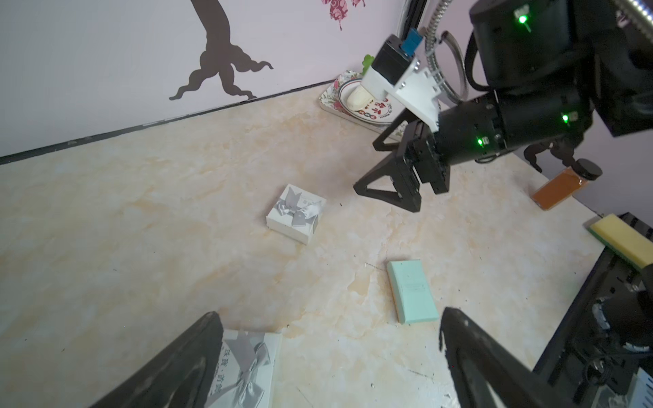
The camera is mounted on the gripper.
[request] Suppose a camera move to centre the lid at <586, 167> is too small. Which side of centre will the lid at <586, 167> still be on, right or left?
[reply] right
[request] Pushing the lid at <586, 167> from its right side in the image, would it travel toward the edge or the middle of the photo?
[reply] the middle
